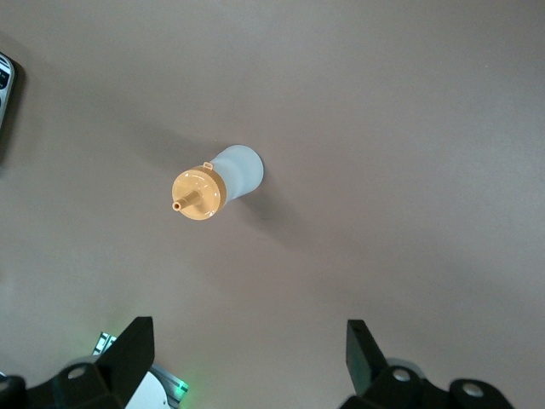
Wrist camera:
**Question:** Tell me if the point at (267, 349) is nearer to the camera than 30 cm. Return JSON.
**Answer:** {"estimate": false}

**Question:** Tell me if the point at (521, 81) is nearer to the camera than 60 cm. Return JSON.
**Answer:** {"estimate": true}

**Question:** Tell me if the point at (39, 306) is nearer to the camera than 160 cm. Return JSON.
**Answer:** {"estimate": true}

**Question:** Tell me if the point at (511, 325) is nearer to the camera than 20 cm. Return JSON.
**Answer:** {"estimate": false}

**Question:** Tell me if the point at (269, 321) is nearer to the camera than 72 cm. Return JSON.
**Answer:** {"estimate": true}

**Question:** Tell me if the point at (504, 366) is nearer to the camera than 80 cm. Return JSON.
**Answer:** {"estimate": true}

